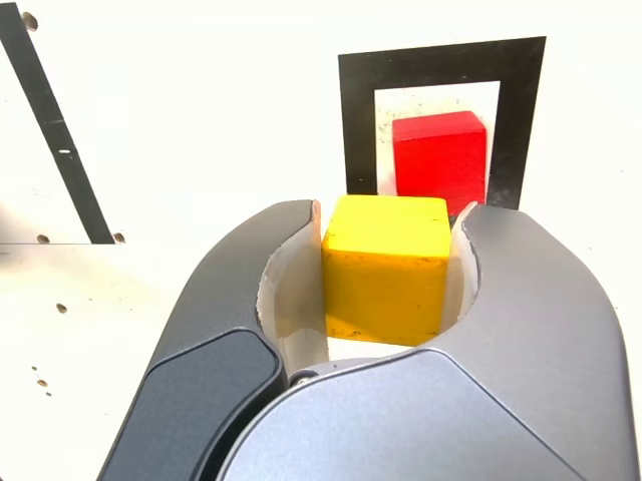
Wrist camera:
the point at (215, 197) camera distance (inches): 9.9
the point at (206, 170) camera depth (inches): 9.5
the point at (29, 28) depth value (inches): 8.5
